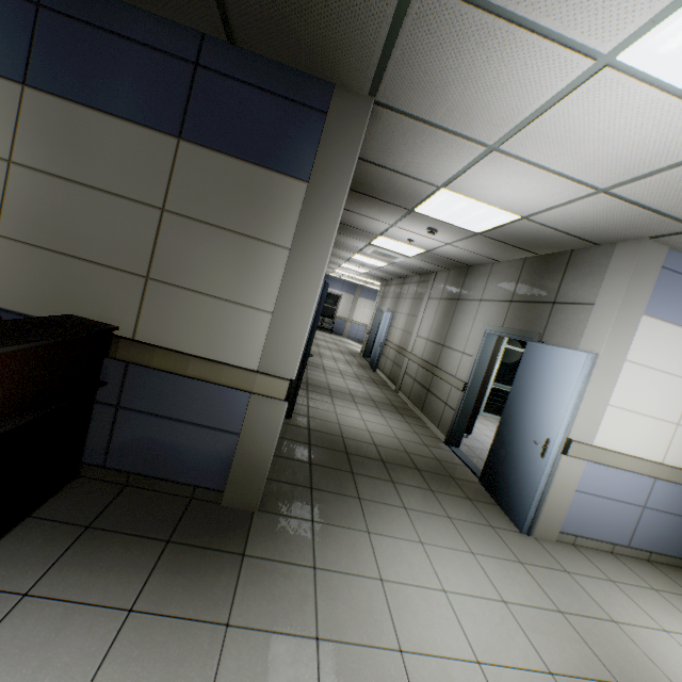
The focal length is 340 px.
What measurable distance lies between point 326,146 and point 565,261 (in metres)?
3.56

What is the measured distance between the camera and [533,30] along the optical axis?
63.4 inches

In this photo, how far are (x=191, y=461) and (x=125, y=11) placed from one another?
3175 millimetres

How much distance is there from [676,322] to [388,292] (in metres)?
9.79

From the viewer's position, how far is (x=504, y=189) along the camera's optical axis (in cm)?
322

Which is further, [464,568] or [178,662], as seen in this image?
[464,568]

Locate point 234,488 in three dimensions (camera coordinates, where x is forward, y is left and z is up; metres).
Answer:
(2.74, 0.85, -1.19)

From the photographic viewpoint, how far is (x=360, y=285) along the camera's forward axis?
20422 mm

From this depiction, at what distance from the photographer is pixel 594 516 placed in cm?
379

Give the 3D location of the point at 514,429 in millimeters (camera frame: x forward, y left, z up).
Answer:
(4242, -2154, -1107)

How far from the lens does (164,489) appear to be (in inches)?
106

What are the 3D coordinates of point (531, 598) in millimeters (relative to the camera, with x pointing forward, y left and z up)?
(2729, -1522, -2059)

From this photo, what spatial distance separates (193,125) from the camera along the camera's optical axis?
2383mm

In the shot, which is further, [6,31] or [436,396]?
[436,396]

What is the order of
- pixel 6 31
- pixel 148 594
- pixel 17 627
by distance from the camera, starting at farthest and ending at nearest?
pixel 6 31, pixel 148 594, pixel 17 627

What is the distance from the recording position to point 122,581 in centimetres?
190

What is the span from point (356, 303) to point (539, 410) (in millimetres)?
17165

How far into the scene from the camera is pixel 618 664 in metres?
2.33

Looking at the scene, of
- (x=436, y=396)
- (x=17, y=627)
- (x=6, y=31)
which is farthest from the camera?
(x=436, y=396)

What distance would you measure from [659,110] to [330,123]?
1.91 metres

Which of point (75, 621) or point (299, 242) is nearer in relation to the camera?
point (75, 621)

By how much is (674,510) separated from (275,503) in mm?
4499

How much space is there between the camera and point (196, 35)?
91.0 inches
